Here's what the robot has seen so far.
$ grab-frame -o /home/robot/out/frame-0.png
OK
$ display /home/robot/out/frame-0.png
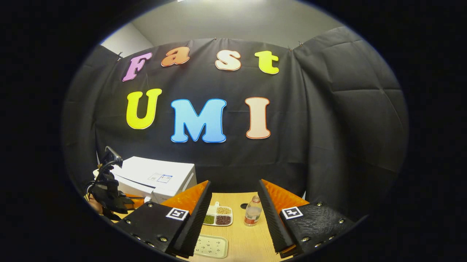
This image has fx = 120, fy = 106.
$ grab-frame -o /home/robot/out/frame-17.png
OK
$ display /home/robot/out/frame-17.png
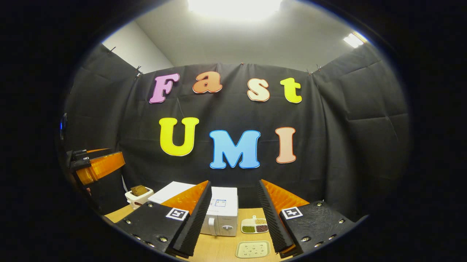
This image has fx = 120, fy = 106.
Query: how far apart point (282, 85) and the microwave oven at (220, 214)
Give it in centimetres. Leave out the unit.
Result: 107.4
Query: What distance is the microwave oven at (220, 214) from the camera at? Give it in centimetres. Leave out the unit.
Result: 33.9
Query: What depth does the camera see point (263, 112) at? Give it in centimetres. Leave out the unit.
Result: 81.8
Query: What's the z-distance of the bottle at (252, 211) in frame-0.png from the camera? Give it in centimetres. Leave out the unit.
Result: 32.3
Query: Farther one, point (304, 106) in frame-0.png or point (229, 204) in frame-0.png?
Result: point (304, 106) in frame-0.png
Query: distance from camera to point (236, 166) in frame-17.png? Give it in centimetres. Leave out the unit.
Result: 76.1
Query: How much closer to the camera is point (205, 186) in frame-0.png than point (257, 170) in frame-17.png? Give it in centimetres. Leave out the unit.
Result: 63.0
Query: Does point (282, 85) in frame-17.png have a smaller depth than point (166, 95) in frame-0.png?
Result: No.
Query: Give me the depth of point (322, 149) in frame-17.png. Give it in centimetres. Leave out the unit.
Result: 69.5
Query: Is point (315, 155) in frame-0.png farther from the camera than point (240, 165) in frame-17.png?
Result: No.
